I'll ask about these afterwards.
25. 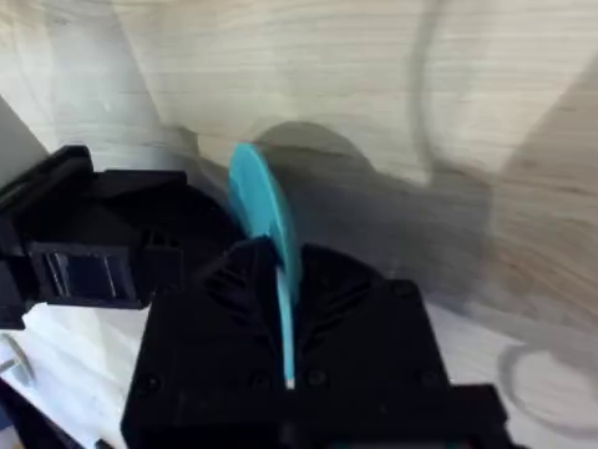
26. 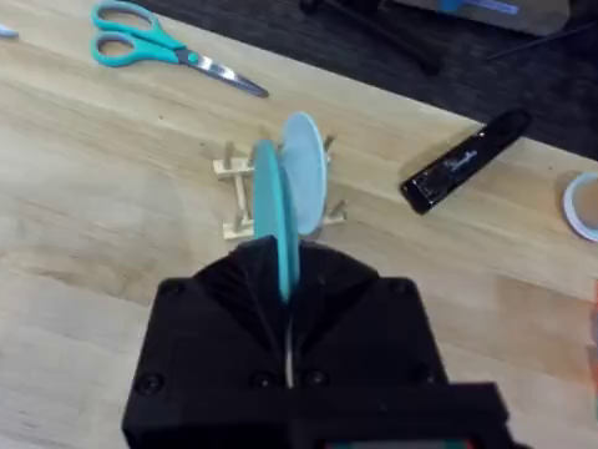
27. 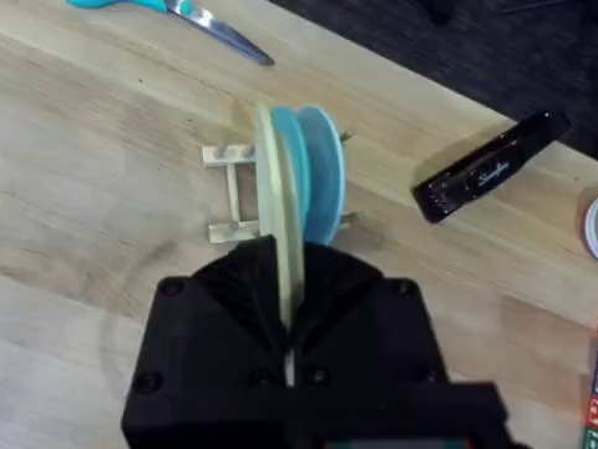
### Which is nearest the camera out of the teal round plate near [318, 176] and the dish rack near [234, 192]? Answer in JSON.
{"estimate": "teal round plate"}

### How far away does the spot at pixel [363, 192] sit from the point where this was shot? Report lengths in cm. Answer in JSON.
{"estimate_cm": 44.1}

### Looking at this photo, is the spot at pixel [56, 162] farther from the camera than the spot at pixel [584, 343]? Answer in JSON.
{"estimate": false}

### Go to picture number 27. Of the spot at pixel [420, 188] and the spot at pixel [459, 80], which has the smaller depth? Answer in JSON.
{"estimate": "spot at pixel [420, 188]"}

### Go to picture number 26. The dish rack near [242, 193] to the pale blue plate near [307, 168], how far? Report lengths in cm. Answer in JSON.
{"estimate_cm": 9.5}

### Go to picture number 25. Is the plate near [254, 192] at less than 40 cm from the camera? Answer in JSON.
{"estimate": true}

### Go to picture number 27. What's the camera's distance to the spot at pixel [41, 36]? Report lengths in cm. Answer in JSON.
{"estimate_cm": 37.4}

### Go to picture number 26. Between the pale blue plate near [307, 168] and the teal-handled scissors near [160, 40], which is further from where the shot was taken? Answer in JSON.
{"estimate": "teal-handled scissors"}

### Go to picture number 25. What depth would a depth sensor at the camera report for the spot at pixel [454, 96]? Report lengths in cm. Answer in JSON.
{"estimate_cm": 17.1}

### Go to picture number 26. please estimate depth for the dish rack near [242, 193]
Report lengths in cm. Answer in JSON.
{"estimate_cm": 47.1}

